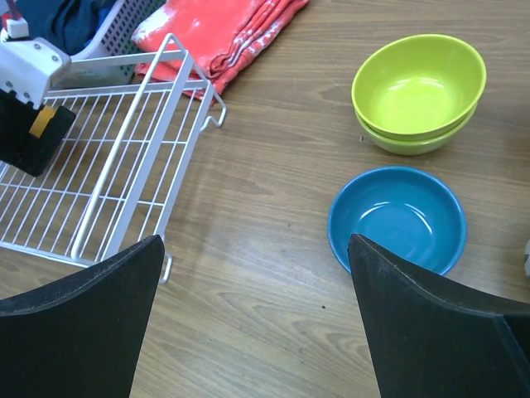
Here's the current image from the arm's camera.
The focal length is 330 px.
To fix the centring error on the green bowl at pixel (x=416, y=87), should the camera be rotated left or right?
right

Going by the picture, should the blue bowl at pixel (x=402, y=207) be shifted right or left to make it more off-centre?
right

